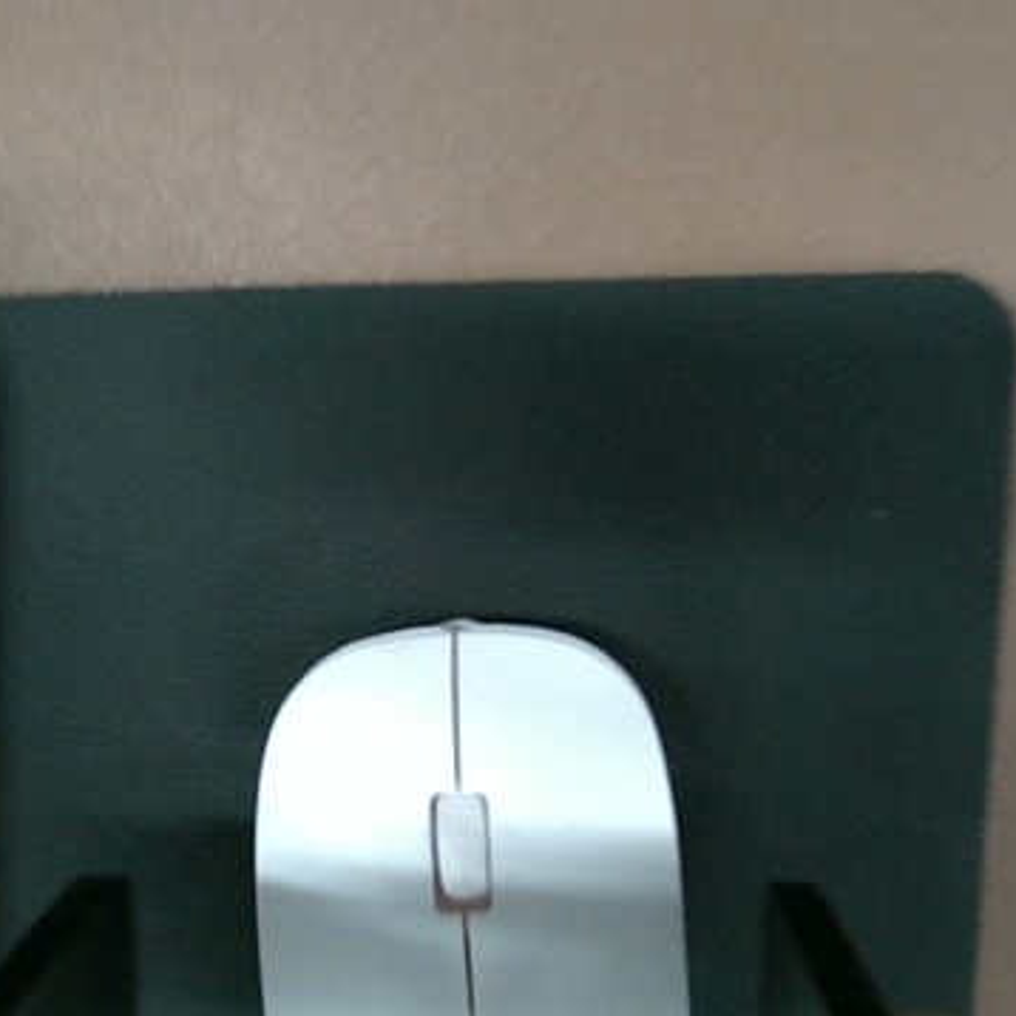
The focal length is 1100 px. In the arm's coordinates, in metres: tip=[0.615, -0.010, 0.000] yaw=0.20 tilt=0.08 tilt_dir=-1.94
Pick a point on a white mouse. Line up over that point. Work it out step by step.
White mouse: at (466, 915)
Spot straight below the gripper: (448, 947)
Gap right in the picture ~ 0.005 m
Gap up in the picture ~ 0.012 m
Picture right, in the arm's axes = (cos(yaw), sin(yaw)) = (cos(0.20), sin(0.20)) = (0.980, 0.199)
Picture up, in the arm's axes = (-sin(yaw), cos(yaw)) = (-0.199, 0.980)
Move = gap right * picture right + gap up * picture up = 0.005 * (0.980, 0.199) + 0.012 * (-0.199, 0.980) = (0.003, 0.013) m
New position = tip + move = (0.615, -0.010) + (0.003, 0.013) = (0.618, 0.003) m
Distance to move = sqrt(0.003**2 + 0.013**2) = 0.013 m
Already lined up (within 0.02 m)? 0.013 < 0.02, so yes
